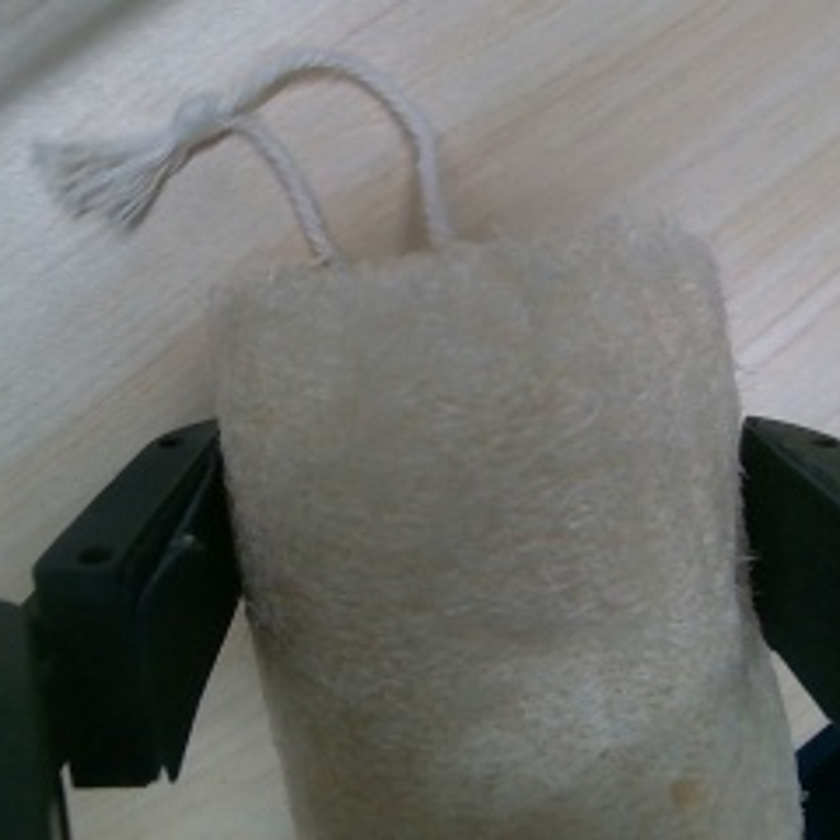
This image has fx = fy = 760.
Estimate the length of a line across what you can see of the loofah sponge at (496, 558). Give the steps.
Real span ~ 5.4 cm
Endpoints: (250, 597), (737, 522)
Span in pixels = sqrt((737 - 250)**2 + (597 - 522)**2) = 493 px
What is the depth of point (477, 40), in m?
0.112
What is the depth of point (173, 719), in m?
0.074
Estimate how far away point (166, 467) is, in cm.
8.4
